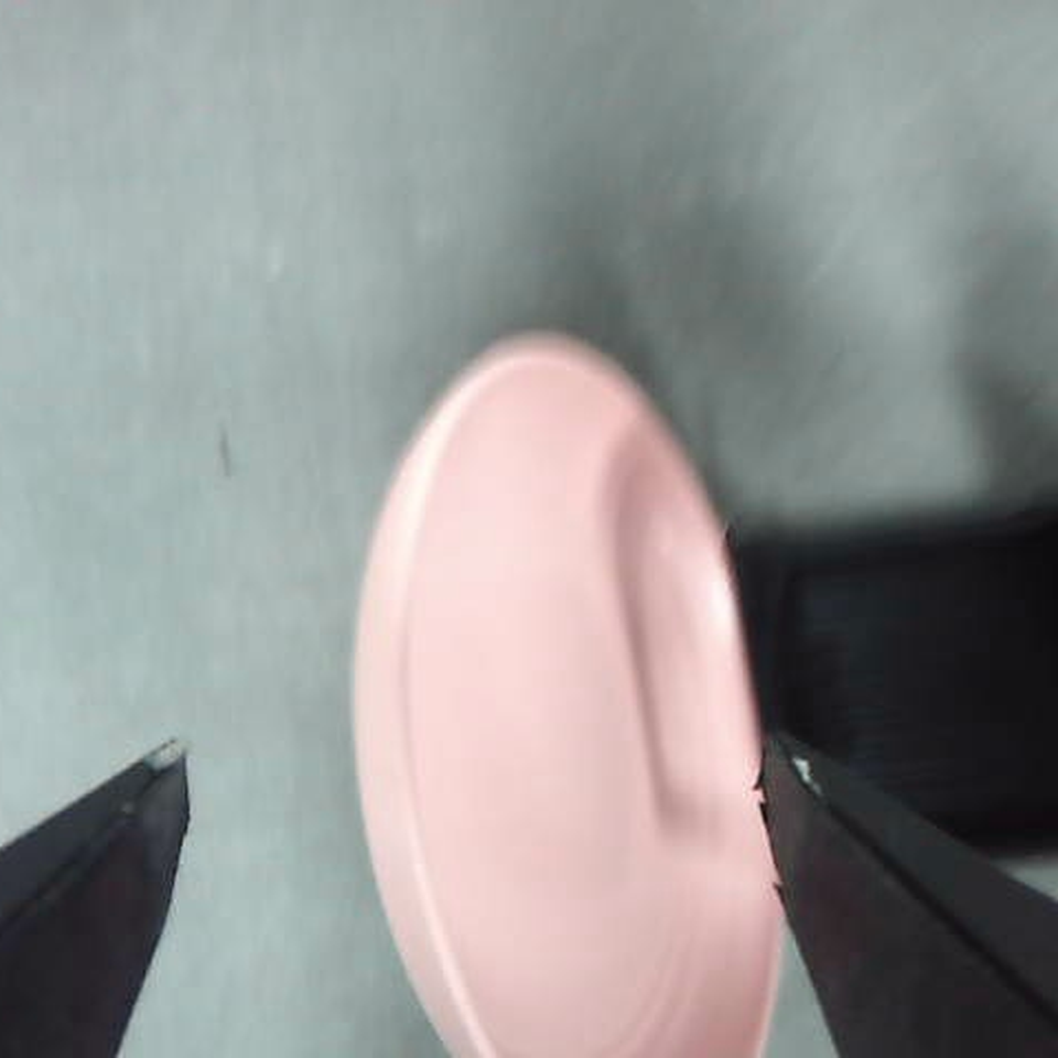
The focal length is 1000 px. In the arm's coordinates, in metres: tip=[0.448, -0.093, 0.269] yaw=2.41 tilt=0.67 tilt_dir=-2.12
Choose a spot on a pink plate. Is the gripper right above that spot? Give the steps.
Pink plate: pixel (560, 706)
Going straight down, the gripper lands at: (561, 802)
Offset right in the picture ≈ 0.001 m
Offset up in the picture ≈ 0.025 m
Picture right, in the arm's axes = (cos(yaw), sin(yaw)) = (cos(2.41), sin(2.41)) = (-0.744, 0.668)
Picture up, in the arm's axes = (-sin(yaw), cos(yaw)) = (-0.668, -0.744)
Move = offset right * picture right + offset up * picture up = 0.001 * (-0.744, 0.668) + 0.025 * (-0.668, -0.744) = (-0.017, -0.018) m
Goal = tip + move = (0.448, -0.093) + (-0.017, -0.018) = (0.431, -0.111) m
Distance to move = sqrt((-0.017)^2 + (-0.018)^2) = 0.025 m
Lined up (within 0.02 m)? 0.025 >= 0.02, so no
